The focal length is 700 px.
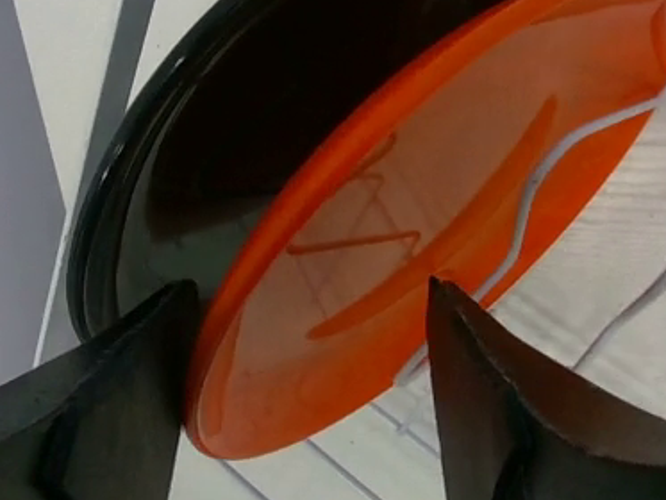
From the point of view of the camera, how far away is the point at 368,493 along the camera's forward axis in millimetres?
329

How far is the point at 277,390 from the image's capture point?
17.6 cm

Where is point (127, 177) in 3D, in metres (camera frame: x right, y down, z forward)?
(-0.036, -0.013, 0.123)

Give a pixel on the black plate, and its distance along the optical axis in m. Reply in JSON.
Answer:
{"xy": [283, 41], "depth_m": 0.122}

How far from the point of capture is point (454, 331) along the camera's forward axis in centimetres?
11.2

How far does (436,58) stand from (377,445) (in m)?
0.237

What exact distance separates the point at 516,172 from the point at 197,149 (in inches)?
3.52

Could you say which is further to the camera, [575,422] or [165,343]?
[165,343]

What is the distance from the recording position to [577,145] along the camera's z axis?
186 millimetres

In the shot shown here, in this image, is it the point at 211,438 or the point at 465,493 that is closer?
the point at 465,493

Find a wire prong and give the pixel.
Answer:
[534,183]

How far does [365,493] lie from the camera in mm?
330

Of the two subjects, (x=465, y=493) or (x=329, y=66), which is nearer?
(x=465, y=493)

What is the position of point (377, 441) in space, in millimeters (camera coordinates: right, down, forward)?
(20, 85, 313)

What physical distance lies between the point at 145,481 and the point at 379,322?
0.319 feet

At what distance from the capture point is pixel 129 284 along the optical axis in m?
0.141

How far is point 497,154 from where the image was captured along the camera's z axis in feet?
0.546

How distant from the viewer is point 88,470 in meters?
0.082

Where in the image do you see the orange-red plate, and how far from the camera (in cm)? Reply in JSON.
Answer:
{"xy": [443, 166], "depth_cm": 15.5}

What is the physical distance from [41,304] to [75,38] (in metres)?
0.169
